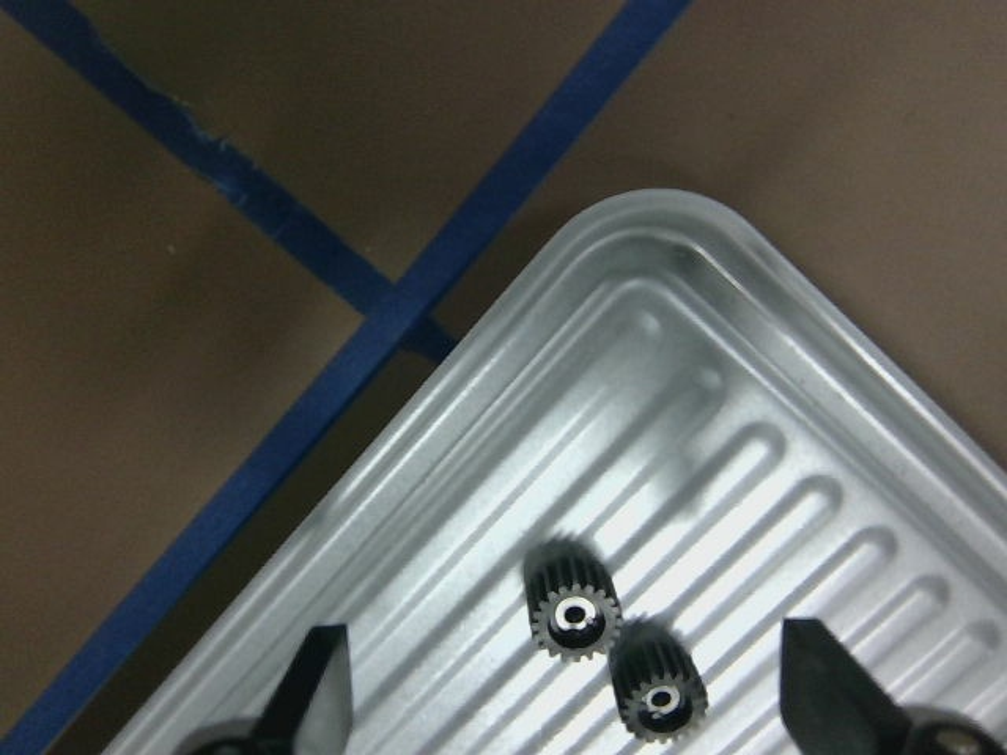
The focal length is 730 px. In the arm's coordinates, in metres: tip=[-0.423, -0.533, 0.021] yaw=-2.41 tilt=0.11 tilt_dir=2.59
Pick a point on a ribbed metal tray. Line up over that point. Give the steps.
Ribbed metal tray: at (663, 401)
Going straight down, the gripper lands at: (558, 624)
Offset right in the image ~ 0.026 m
Offset up in the image ~ 0.051 m
Image right, in the arm's axes = (cos(yaw), sin(yaw)) = (cos(-2.41), sin(-2.41)) = (-0.744, -0.668)
Image up, in the arm's axes = (-sin(yaw), cos(yaw)) = (0.668, -0.744)
Move = offset right * image right + offset up * image up = 0.026 * (-0.744, -0.668) + 0.051 * (0.668, -0.744) = (0.015, -0.055) m
New position = tip + move = (-0.423, -0.533) + (0.015, -0.055) = (-0.408, -0.588) m
Distance to move = sqrt(0.015**2 + (-0.055)**2) = 0.057 m
Already lined up (within 0.02 m)? 0.057 >= 0.02, so no
